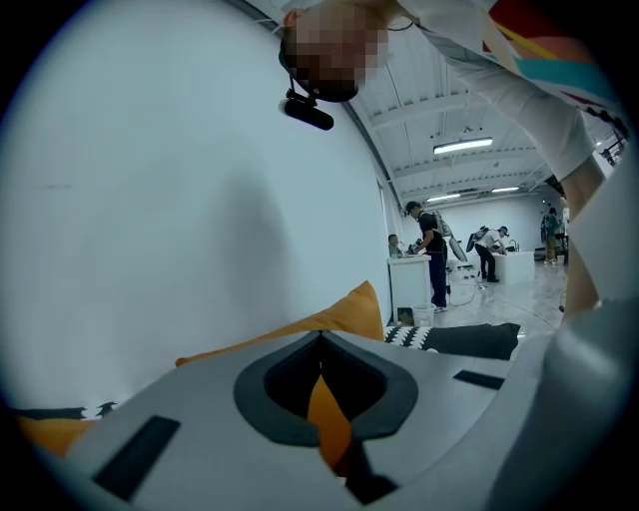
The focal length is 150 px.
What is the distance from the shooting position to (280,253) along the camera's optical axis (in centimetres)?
44.7

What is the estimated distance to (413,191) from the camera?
450.7cm

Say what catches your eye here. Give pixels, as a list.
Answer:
- white wall (150, 199)

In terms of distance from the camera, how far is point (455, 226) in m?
4.611

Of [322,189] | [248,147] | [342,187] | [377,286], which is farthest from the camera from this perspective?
[377,286]

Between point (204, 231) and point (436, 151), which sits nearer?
point (204, 231)

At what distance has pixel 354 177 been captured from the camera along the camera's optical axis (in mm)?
1229

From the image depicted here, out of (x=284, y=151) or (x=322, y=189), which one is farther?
(x=322, y=189)

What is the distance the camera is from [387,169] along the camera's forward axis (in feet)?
9.444

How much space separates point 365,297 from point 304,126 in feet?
2.925

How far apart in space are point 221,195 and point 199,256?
158 millimetres

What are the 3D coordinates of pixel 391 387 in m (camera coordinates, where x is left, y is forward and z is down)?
(-0.027, 0.042, 0.049)

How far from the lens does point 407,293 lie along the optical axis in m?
1.720

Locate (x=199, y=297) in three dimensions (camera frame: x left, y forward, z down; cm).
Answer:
(23.9, 24.7, 8.4)

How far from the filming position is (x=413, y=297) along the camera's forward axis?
5.496 ft

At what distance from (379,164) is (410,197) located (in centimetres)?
250.9

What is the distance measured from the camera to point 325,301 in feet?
2.051

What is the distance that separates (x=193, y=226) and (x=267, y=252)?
0.196m
